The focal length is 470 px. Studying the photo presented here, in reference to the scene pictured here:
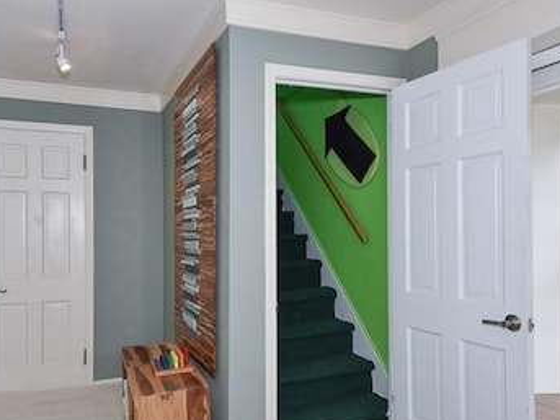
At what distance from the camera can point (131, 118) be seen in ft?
12.7

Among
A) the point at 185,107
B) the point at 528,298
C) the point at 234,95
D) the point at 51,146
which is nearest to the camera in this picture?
the point at 528,298

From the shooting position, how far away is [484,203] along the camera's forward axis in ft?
7.08

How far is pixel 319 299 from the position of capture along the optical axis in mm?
3453

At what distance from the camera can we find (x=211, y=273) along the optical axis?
8.13 feet

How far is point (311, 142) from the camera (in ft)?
12.7

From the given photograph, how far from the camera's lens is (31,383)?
11.1 ft

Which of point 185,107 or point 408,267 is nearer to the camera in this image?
point 408,267

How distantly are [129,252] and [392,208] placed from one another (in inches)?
87.5

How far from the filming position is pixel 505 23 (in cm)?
224

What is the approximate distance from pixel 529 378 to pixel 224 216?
1.51 meters

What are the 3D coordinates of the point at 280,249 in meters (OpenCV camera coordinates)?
(-0.01, 0.34, 3.94)

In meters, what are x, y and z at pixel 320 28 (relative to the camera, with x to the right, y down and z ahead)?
(0.20, -0.95, 2.57)

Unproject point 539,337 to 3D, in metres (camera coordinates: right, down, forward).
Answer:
(1.80, 0.90, 3.37)

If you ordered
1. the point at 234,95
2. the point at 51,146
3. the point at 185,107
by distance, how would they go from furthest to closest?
1. the point at 51,146
2. the point at 185,107
3. the point at 234,95

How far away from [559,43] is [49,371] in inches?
150

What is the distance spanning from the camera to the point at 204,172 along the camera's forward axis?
2.61m

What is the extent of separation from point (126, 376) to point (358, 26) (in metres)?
2.40

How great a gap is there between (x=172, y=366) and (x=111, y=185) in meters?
1.88

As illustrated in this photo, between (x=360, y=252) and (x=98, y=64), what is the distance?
221 centimetres

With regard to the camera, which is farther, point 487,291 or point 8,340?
point 8,340

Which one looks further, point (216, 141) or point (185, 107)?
point (185, 107)

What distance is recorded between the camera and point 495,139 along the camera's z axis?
2.11 meters
